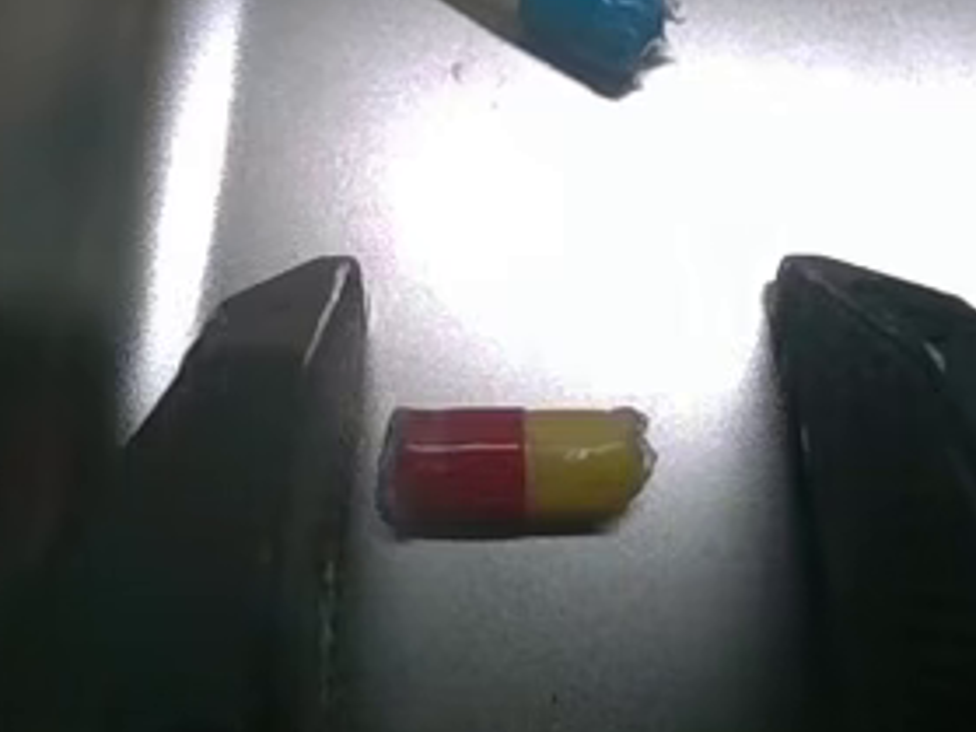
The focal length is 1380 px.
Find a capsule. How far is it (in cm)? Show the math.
Pixel: (463, 467)
Edge pixels: (382, 473), (648, 469)
Size in pixels = √((648 − 382)² + (473 − 469)²) = 266 px
True size ≈ 1.9 cm
Depth = focal length × true size / size in pixels = 1380 × 1.9 / 266 = 9.9 cm
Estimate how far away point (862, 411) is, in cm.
8.3
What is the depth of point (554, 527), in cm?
9.8
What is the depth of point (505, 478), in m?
0.096
